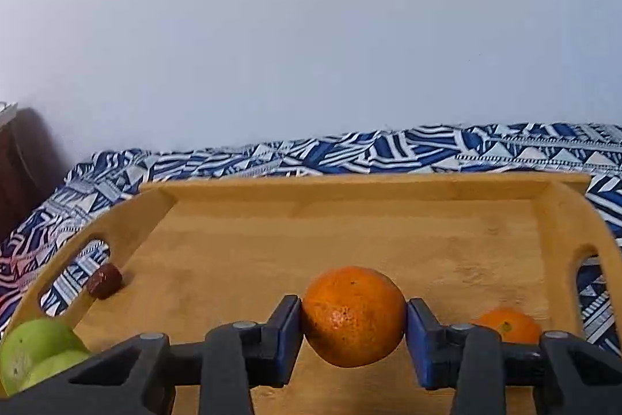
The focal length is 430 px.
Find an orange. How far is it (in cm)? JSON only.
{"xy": [353, 315], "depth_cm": 12.6}
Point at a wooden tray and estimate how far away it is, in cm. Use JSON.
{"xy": [359, 226], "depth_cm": 29.0}
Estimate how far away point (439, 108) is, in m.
0.483
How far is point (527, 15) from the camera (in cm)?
41.0
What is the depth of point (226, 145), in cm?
54.8
